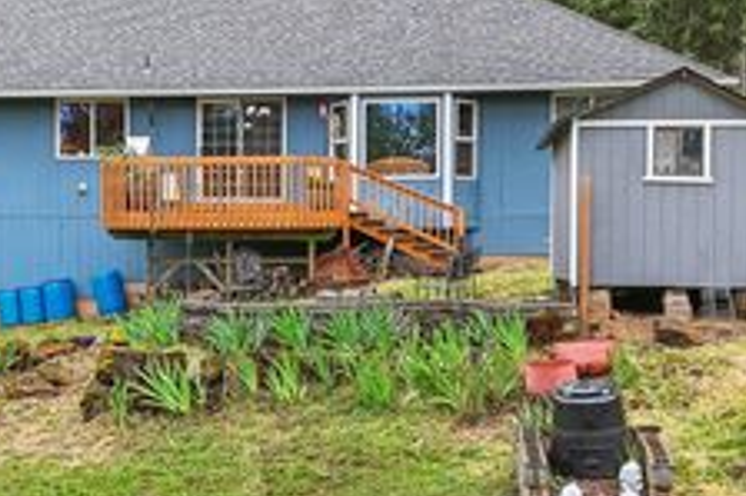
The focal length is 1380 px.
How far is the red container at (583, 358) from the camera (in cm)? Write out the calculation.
Edges: (551, 352), (616, 351)
Actual span ≈ 33.8 cm
Span in pixels = sqrt((616 - 551)^2 + (352 - 351)^2) = 65 px
Distance from the camera = focal length * actual span / span in pixels = 1380 * 33.8 / 65 = 717.6 cm
